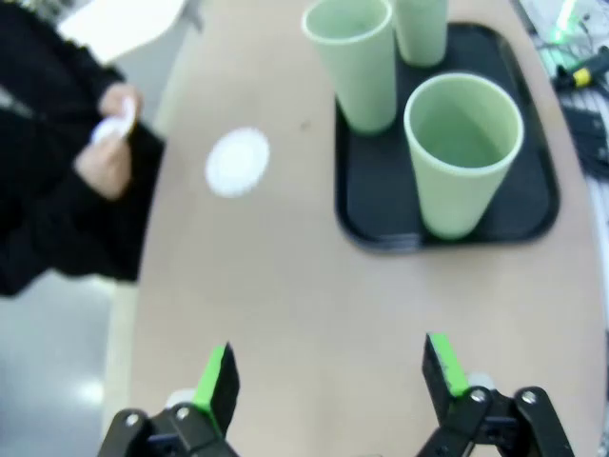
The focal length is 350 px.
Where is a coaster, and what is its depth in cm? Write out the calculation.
Location: (236, 162)
Edge pixels: (216, 194), (258, 130)
Apparent span = sqrt((258 - 216)^2 + (194 - 130)^2) = 77 px
Physical span ≈ 11.0 cm
Distance from the camera = focal length * physical span / apparent span = 350 * 11.0 / 77 = 50.0 cm
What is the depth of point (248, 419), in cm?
35.3
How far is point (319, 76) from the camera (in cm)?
47.5
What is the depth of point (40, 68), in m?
0.460
